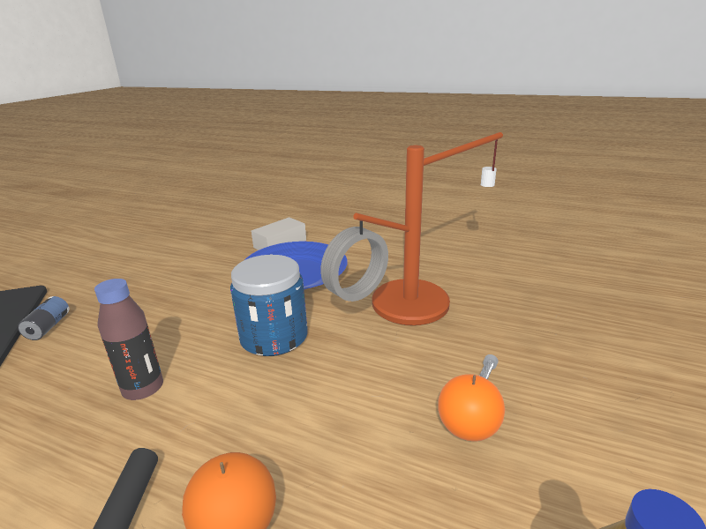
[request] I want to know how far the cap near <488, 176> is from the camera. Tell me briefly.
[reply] The camera is 27.1 in from the cap near <488, 176>.
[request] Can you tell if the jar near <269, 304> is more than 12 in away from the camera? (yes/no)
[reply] Yes.
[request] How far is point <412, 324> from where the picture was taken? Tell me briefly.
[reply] Close to 24.3 in.
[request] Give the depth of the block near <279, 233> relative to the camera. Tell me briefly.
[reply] Approximately 32.6 in.
